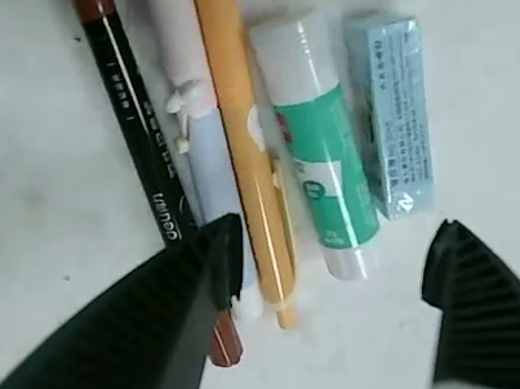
If y coordinates were measured upward from the bottom edge of the photo, which of the pale blue eraser or the white pen at x=169, y=34 would have the smaller y?
the pale blue eraser
After rotating the image a quarter turn to the left, would the white pen at x=169, y=34 sit above or below the pale blue eraser?
below
If this photo were printed on thin paper and viewed through the back against a light, would the pale blue eraser appear to the right or left of the black pen at x=130, y=116?
left
Is it true that the white pen at x=169, y=34 is anywhere but the right half of the image?
yes
If this photo were flipped left to right, would the black pen at x=130, y=116 appear to the right or left of the orange pen at x=229, y=86?
right
